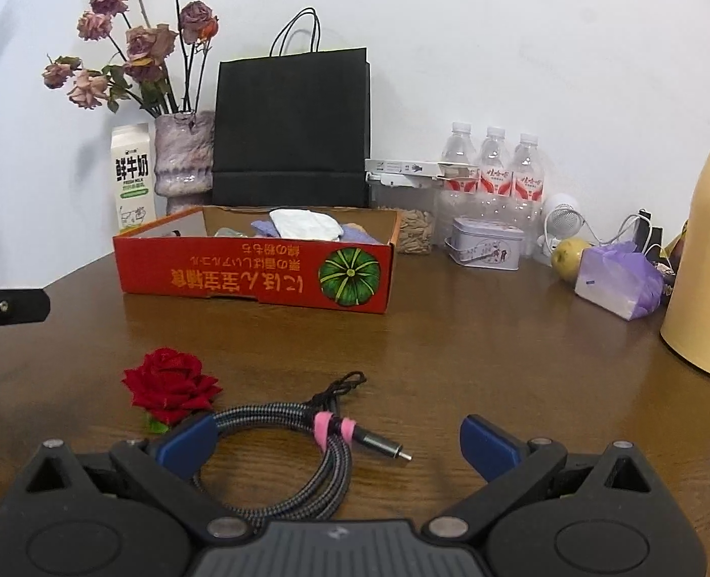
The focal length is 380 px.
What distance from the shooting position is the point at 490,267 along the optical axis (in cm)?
55.1

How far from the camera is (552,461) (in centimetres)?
7.3

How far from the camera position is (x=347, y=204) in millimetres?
568

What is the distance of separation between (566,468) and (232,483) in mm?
157

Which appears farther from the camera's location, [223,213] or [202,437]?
[223,213]

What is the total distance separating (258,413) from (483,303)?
29.5 centimetres

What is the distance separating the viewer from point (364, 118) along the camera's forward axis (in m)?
0.517

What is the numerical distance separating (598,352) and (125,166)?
72.4 cm

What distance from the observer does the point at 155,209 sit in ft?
1.927

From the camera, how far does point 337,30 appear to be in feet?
1.889

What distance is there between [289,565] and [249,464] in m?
0.155

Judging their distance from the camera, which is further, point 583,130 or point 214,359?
point 583,130

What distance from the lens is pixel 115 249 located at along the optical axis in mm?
384

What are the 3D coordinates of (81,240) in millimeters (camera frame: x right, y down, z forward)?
(-692, -143, 772)

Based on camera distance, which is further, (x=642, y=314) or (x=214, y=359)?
(x=642, y=314)

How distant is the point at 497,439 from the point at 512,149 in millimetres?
640

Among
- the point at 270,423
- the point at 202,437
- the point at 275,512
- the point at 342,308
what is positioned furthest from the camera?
the point at 342,308

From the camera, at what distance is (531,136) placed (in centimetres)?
57.8

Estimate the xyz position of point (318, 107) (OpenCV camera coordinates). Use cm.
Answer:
(-5.3, -27.8, 52.6)

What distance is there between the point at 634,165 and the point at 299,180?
0.657m

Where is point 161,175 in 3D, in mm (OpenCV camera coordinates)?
(-332, -205, 572)

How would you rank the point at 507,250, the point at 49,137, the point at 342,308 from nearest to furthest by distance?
1. the point at 342,308
2. the point at 507,250
3. the point at 49,137

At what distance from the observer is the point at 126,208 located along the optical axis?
1.833ft
